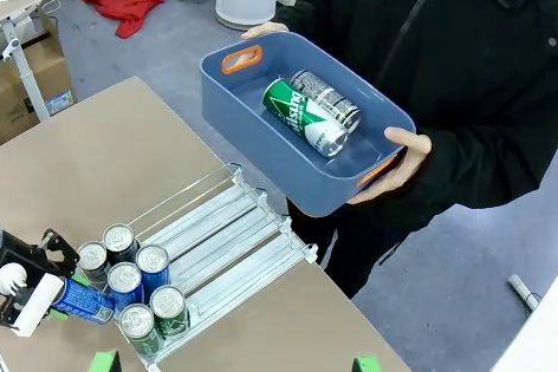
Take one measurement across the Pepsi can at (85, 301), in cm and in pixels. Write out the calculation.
Real span ≈ 4.8 cm
Edges: (79, 317), (91, 287)
Apparent span = √((91 - 79)² + (317 - 287)²) = 32 px
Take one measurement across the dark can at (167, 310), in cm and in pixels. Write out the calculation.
Real span ≈ 4.8 cm
Edges: (154, 315), (186, 305)
Apparent span = √((186 - 154)² + (315 - 305)²) = 34 px
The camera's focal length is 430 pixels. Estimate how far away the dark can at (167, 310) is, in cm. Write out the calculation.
Depth = focal length · real span / apparent span = 430 · 4.8 / 34 = 60.7 cm
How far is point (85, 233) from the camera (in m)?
0.83
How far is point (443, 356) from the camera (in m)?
1.65
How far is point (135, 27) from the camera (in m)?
2.48
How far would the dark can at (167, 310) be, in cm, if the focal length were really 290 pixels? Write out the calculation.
Depth = focal length · real span / apparent span = 290 · 4.8 / 34 = 40.9 cm
